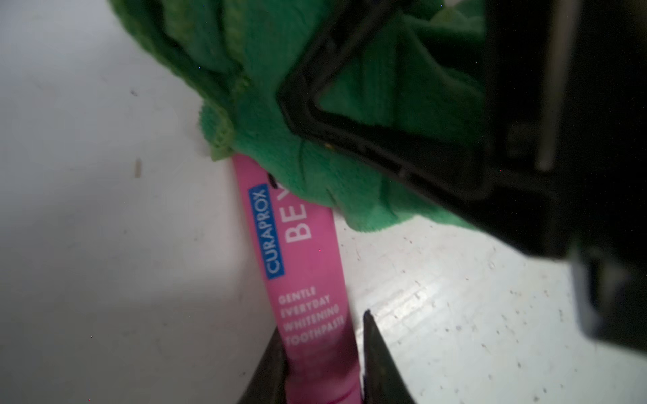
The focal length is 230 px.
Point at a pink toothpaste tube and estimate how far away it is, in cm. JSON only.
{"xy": [290, 225], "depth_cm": 8.6}
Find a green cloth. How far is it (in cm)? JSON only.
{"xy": [230, 45], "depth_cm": 6.2}
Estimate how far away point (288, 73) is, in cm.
6.1
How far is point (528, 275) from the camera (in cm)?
11.8
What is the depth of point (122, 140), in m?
0.09
